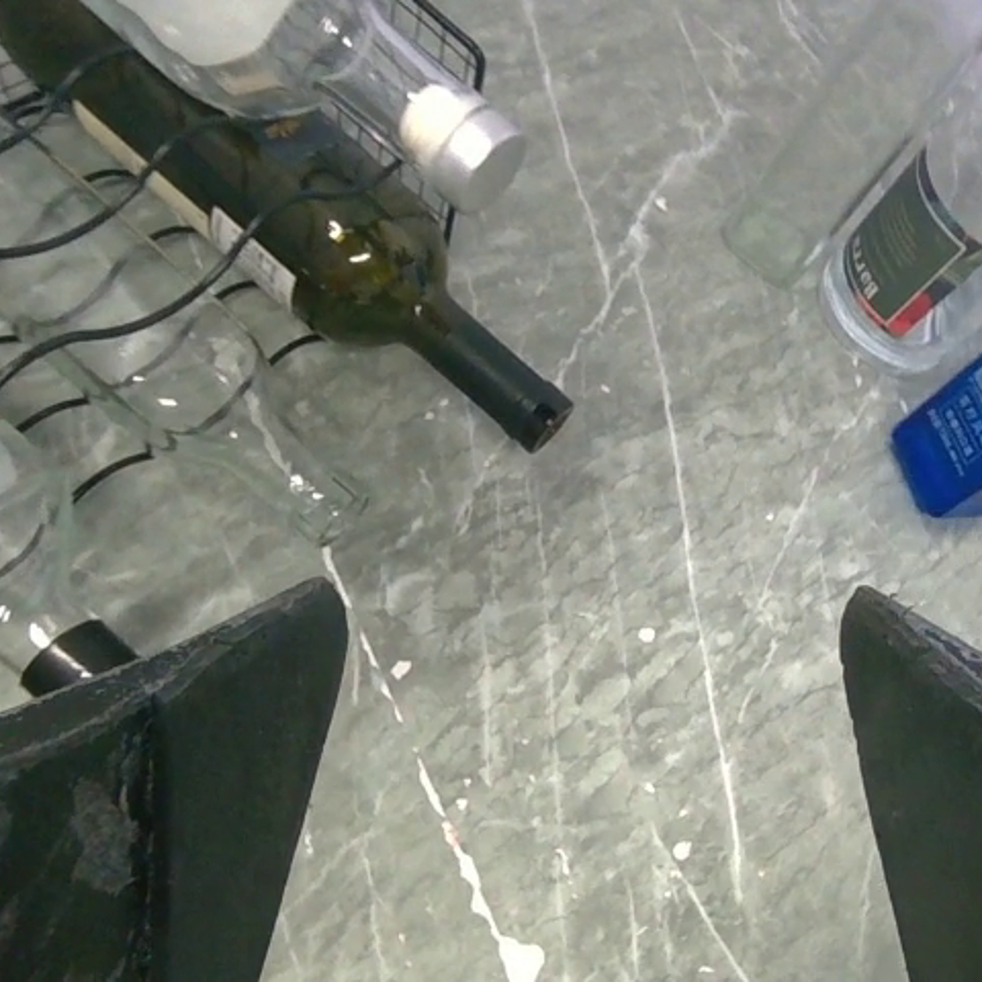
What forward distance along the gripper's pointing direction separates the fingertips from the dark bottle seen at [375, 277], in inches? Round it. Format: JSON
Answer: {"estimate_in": 9}
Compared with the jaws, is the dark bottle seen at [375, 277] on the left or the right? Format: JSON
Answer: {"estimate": "left"}
